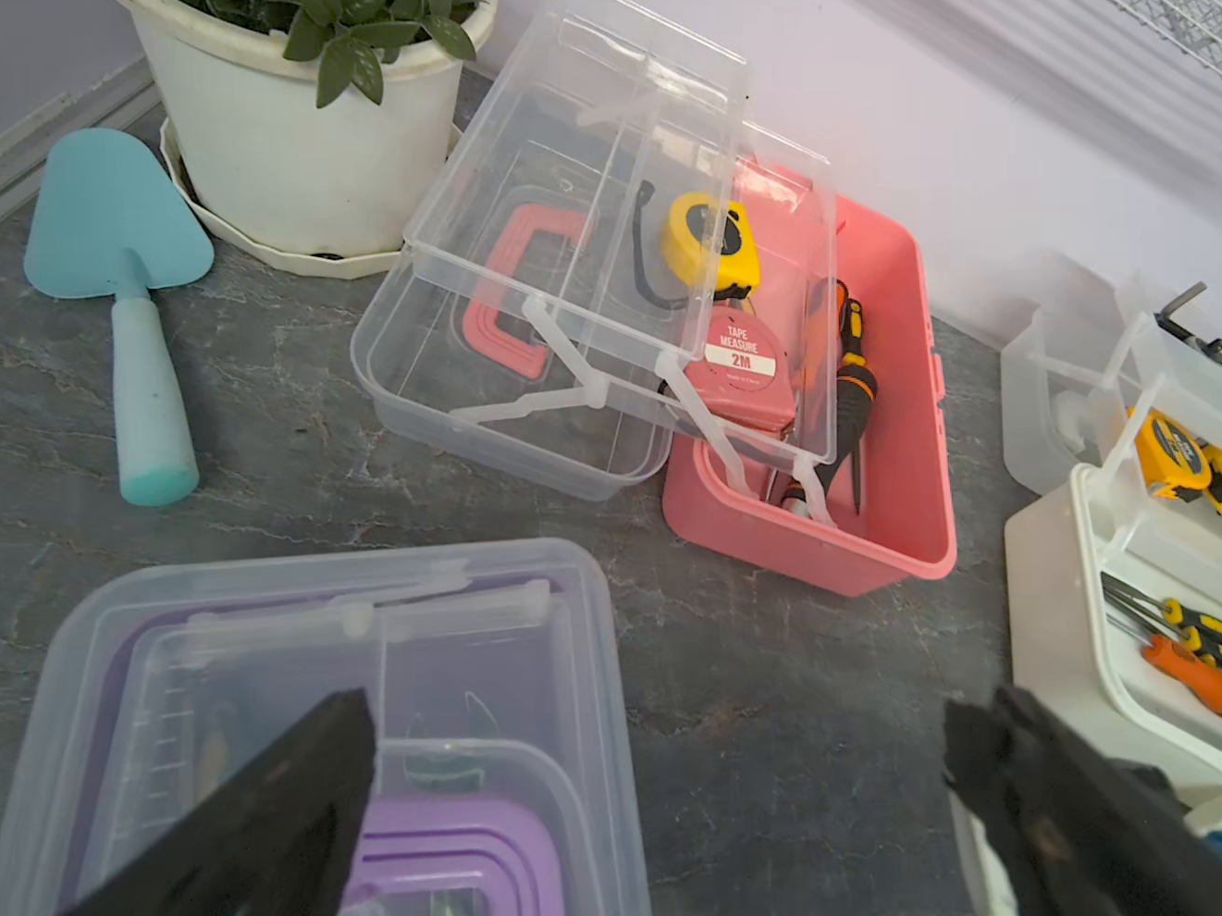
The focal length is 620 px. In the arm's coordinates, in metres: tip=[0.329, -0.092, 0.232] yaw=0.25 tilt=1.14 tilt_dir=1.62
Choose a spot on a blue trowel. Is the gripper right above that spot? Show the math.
Blue trowel: at (119, 241)
Spot straight below the gripper: (453, 813)
Gap right in the picture ≈ -0.210 m
Gap up in the picture ≈ 0.226 m
Picture right, in the arm's axes = (cos(yaw), sin(yaw)) = (cos(0.25), sin(0.25)) = (0.969, 0.247)
Picture up, in the arm's axes = (-sin(yaw), cos(yaw)) = (-0.247, 0.969)
Move = gap right × picture right + gap up × picture up = -0.210 × (0.969, 0.247) + 0.226 × (-0.247, 0.969) = (-0.259, 0.167) m
New position = tip + move = (0.329, -0.092) + (-0.259, 0.167) = (0.070, 0.075) m
Distance to move = √((-0.259)² + 0.167²) = 0.308 m
Lined up (within 0.02 m)? 0.308 ≥ 0.02, so no
